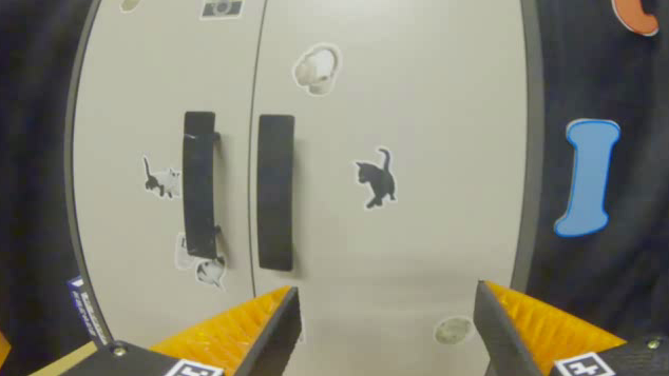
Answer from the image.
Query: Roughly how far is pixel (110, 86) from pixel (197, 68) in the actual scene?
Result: 13.5 centimeters
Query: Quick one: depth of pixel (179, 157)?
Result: 32.8 centimeters
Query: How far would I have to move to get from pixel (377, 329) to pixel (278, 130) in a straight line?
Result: 24.9 centimeters
